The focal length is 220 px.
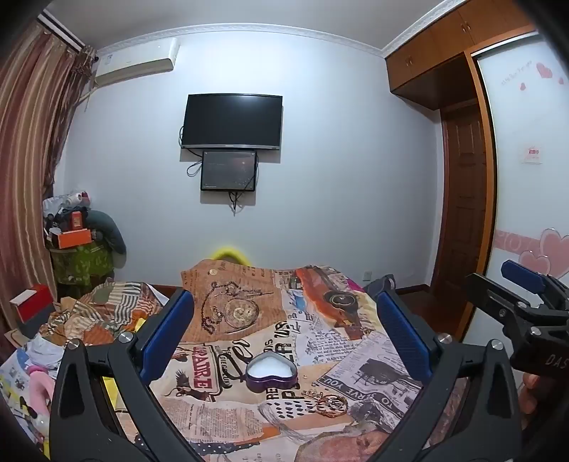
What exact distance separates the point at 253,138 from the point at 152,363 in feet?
5.20

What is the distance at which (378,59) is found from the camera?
62.34 inches

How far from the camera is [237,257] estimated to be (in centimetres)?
165.2

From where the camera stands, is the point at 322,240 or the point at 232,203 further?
the point at 322,240

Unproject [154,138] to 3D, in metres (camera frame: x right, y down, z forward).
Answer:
(-1.021, -0.712, 1.383)

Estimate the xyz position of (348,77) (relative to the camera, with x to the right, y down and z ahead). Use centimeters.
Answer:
(57.7, -137.2, 157.4)

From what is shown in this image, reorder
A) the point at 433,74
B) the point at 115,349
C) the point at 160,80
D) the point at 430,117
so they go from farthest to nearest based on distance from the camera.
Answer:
the point at 430,117, the point at 160,80, the point at 433,74, the point at 115,349

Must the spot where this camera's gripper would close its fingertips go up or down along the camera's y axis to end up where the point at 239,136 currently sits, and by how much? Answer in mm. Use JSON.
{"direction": "up", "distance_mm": 697}

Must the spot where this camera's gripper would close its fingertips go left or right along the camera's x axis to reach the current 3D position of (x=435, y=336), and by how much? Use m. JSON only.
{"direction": "right", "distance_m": 0.061}

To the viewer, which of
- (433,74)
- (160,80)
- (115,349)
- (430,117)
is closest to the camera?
(115,349)

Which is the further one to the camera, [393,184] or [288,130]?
[393,184]

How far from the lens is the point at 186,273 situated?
82.1cm

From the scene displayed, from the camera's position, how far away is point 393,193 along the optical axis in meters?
1.81

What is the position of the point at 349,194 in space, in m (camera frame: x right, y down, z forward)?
(0.527, -0.281, 1.737)

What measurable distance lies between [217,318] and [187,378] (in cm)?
35.7

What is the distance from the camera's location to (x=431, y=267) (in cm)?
198.1

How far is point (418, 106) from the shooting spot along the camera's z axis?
1.74 metres

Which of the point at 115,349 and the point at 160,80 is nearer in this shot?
the point at 115,349

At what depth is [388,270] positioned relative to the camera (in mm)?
1940

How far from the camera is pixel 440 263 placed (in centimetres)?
184.0

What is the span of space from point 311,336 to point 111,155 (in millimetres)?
1932

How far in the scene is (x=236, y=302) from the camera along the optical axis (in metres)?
0.77

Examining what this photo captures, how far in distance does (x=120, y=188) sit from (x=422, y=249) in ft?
9.53

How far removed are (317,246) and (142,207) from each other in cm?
144.7

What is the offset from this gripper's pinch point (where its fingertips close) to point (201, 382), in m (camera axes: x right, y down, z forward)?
(-0.168, 0.275, 0.207)

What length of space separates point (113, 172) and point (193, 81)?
0.99 m

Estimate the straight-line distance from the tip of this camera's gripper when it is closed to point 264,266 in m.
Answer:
1.60
